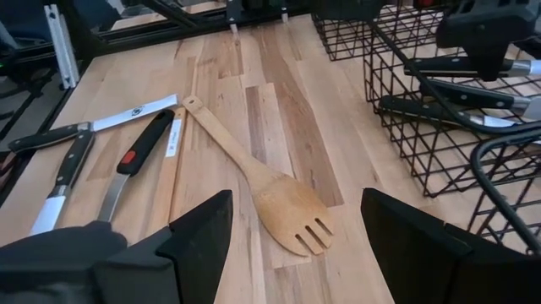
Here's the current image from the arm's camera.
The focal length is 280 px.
Trimming a strip off just one side edge, which side, left or right, would you crop to cut out the black-handled knife near (465, 95) but keep the pale slotted wooden spatula near (292, 210)? Right.
Which way would a fan aimed from the pale slotted wooden spatula near (292, 210) at the black-handled knife near (465, 95) push the air, left or right as seen by the camera? Right.
If the image is revealed gradually from the bottom up, which of the pale slotted wooden spatula near (292, 210) or the black-handled knife near (465, 95) appears last? The black-handled knife.
